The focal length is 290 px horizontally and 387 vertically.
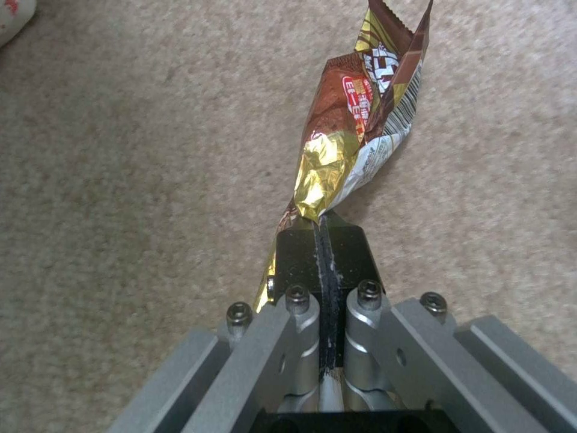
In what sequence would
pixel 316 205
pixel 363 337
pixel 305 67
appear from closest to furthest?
pixel 363 337 → pixel 316 205 → pixel 305 67

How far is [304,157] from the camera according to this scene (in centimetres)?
13.4

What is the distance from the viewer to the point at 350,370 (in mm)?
95

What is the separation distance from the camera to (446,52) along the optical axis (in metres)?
0.186

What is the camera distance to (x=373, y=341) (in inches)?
3.46

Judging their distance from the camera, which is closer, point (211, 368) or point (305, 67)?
point (211, 368)

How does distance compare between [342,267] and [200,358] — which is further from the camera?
[342,267]

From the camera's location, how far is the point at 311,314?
0.286 ft

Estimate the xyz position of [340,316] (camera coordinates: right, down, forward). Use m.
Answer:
(0.018, 0.026, 0.099)

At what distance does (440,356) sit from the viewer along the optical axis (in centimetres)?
6.5

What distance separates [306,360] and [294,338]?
0.010m

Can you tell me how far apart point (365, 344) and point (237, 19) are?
17.9 cm

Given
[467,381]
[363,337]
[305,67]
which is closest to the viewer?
[467,381]

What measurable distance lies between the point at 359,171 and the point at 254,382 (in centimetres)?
9.4

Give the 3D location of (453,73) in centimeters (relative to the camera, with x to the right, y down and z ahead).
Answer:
(10.3, -6.7, 17.9)

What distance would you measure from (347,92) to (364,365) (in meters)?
0.096

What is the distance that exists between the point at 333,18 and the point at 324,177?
11.2cm

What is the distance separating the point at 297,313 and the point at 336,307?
1.8cm

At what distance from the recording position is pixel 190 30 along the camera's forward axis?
0.191m

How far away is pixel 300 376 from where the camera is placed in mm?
90

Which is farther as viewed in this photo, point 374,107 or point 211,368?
point 374,107

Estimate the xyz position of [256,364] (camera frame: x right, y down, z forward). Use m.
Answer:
(-0.008, 0.026, 0.068)

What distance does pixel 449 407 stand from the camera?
6.2 cm
